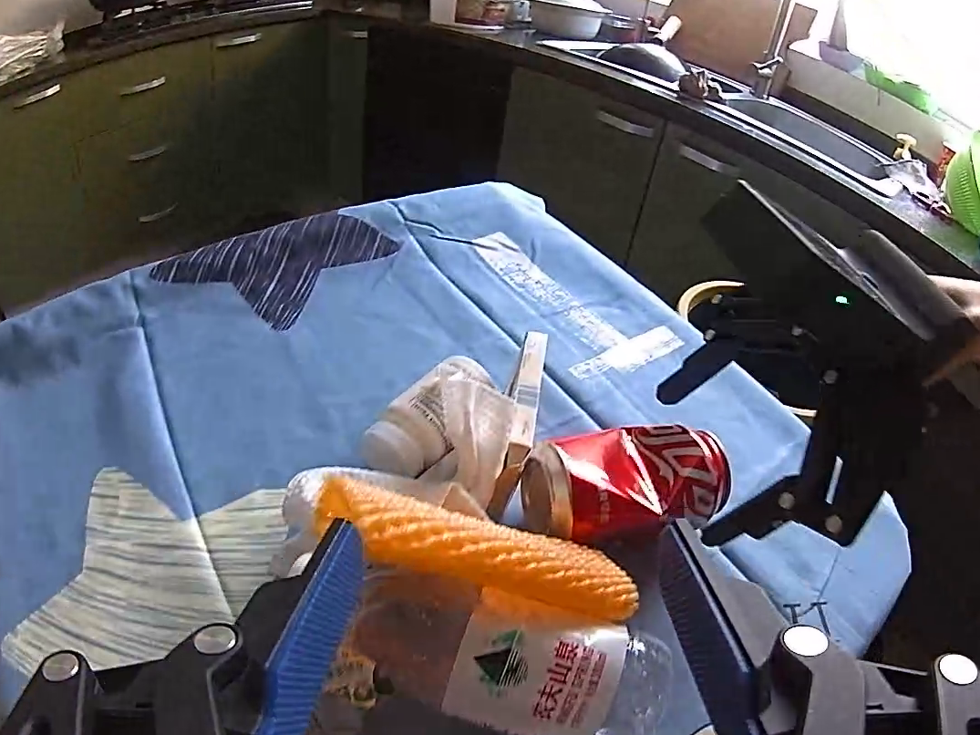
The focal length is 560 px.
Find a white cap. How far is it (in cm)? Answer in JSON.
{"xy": [388, 450], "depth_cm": 30.4}
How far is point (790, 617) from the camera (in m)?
0.292
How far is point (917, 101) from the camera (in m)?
0.901
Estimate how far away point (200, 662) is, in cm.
7.0
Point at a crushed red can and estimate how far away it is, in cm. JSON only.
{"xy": [612, 483], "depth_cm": 27.8}
